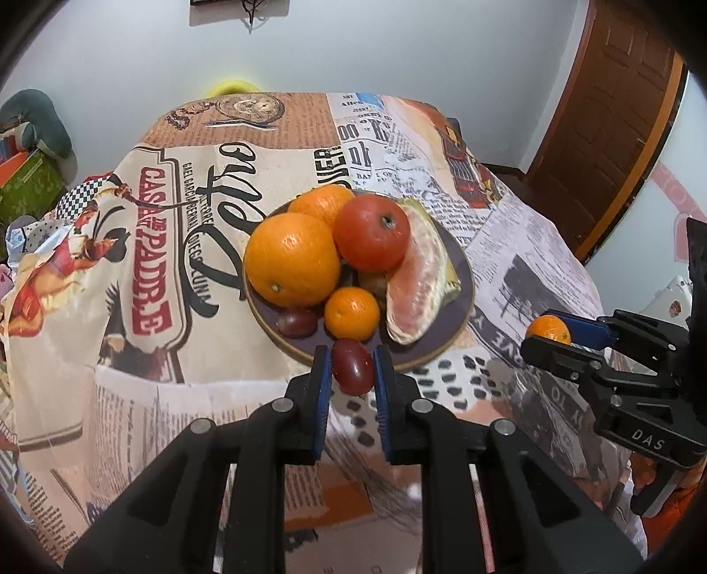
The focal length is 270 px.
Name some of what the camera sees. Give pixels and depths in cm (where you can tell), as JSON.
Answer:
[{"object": "newspaper-print cloth", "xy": [177, 247], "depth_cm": 22.1}, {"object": "dark plate", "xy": [461, 304], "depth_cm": 20.9}, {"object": "small mandarin", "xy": [351, 312], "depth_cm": 17.1}, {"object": "brown door", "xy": [617, 110]}, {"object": "peeled pomelo wedge", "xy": [418, 288], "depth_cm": 17.3}, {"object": "dark red grape", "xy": [351, 366], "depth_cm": 11.8}]

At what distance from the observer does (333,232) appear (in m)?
0.172

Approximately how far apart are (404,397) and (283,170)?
0.327 metres

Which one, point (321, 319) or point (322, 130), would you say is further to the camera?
point (322, 130)

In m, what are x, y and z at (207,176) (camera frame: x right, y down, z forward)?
(-0.188, -0.138, 0.292)

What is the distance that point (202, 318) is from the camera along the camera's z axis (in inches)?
7.13

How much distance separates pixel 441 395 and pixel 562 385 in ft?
0.468

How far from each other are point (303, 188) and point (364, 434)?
10.76 inches

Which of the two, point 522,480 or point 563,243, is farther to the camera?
point 563,243

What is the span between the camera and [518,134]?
1.552 m

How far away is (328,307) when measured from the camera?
176mm

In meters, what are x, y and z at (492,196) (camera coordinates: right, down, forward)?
(0.213, -0.136, 0.367)

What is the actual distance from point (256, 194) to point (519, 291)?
315 millimetres

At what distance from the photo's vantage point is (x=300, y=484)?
124mm

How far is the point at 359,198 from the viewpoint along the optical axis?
16.1 centimetres

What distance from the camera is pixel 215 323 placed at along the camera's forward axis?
181mm

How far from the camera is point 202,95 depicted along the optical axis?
2.728ft

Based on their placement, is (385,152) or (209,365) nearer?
(209,365)
